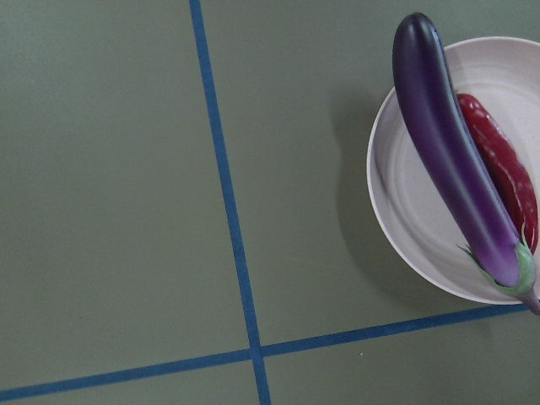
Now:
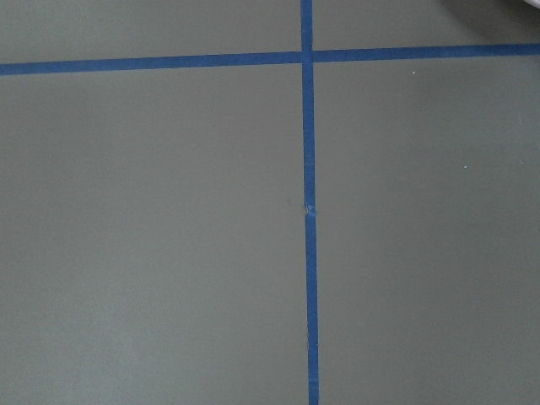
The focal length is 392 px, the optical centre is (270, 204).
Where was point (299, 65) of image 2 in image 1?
[250, 361]
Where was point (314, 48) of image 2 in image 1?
[262, 344]
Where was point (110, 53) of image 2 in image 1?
[63, 375]
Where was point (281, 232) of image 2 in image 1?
out of view
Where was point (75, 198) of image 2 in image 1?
out of view
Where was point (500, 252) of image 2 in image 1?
out of view
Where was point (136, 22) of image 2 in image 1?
[85, 342]
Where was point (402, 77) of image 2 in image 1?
[351, 359]
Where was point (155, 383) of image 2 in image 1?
out of view
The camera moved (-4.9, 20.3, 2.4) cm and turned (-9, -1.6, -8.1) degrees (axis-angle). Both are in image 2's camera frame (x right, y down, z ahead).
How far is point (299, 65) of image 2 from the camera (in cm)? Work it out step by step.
Same point in image 1: (250, 361)
Lens distortion: small
Without the rotation = (250, 361) rotated by (9, 1.6, 8.1) degrees = (245, 290)
Shift in y = 290 − 65 = 225 px
Pixels from centre = 290 − 204 = 86 px
Depth = (focal length × move down − pixels from centre × move ahead) ÷ shift = (392 × 20.3 − 86 × 2.4) ÷ 225 = (7957.6 − 206.4) ÷ 225 = 7751.2 ÷ 225 = 34.4 cm
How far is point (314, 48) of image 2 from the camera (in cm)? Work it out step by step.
Same point in image 1: (262, 344)
Lens distortion: small
Without the rotation = (262, 344) rotated by (9, 1.6, 8.1) degrees = (258, 276)
Shift in y = 276 − 48 = 228 px
Pixels from centre = 276 − 204 = 72 px
Depth = (focal length × move down − pixels from centre × move ahead) ÷ shift = (392 × 20.3 − 72 × 2.4) ÷ 228 = (7957.6 − 172.8) ÷ 228 = 7784.8 ÷ 228 = 34.1 cm
